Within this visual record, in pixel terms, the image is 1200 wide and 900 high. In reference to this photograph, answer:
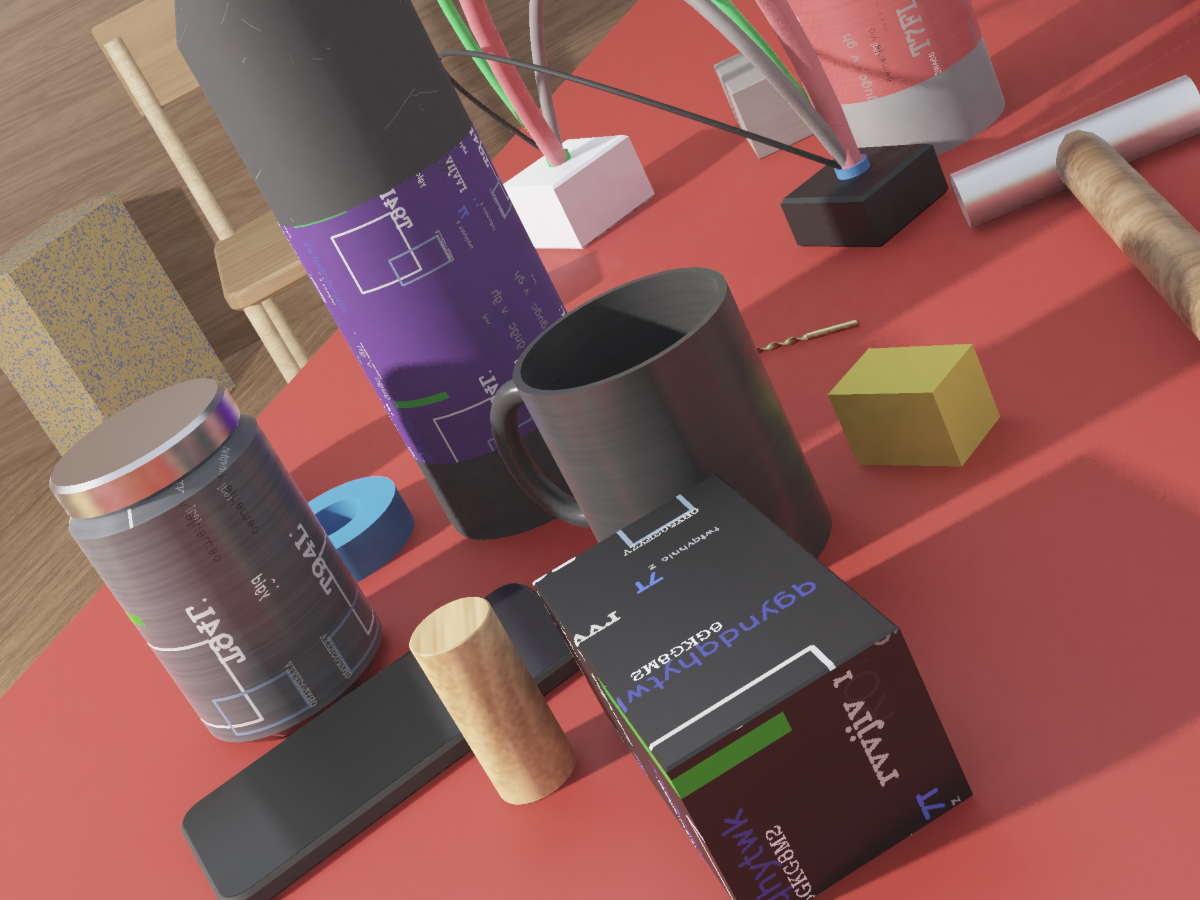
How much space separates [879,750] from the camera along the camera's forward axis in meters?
0.402

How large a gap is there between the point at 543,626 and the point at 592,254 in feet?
1.311

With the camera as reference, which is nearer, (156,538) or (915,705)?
(915,705)

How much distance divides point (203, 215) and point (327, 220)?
3.175 meters

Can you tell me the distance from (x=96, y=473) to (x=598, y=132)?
671mm

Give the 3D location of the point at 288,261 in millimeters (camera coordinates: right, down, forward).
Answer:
(-460, -279, 2323)

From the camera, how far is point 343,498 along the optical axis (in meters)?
0.727

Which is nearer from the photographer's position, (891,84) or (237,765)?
(237,765)

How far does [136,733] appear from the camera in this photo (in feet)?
2.165

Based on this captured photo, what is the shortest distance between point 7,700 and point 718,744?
479 mm

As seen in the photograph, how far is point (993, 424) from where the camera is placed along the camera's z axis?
571 mm

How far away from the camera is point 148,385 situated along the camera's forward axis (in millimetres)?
3292

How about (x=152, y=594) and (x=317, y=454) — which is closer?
(x=152, y=594)

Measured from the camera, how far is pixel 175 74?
2550 mm

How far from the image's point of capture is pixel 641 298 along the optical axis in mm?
568

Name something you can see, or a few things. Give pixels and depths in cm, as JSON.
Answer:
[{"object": "phone", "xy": [350, 765], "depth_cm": 54.9}, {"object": "cylinder", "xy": [493, 700], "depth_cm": 48.2}]

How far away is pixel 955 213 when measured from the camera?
74.8 cm

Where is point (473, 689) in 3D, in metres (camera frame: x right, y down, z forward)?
(-0.039, 0.073, 0.479)
